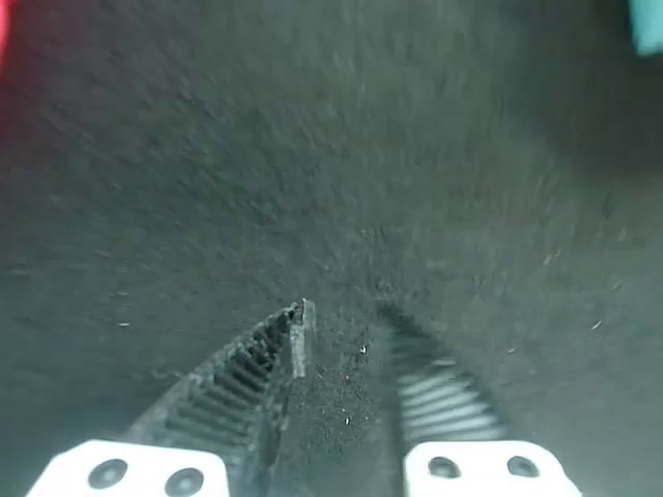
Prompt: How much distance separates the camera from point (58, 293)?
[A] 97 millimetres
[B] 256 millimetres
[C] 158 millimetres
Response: C

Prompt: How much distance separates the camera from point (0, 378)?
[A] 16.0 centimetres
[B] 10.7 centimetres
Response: A

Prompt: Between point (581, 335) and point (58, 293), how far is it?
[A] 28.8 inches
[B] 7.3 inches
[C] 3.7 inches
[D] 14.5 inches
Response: B

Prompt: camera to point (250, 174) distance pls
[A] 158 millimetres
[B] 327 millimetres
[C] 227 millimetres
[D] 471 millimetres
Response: A

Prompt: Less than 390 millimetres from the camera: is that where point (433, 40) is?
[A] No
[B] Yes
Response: B

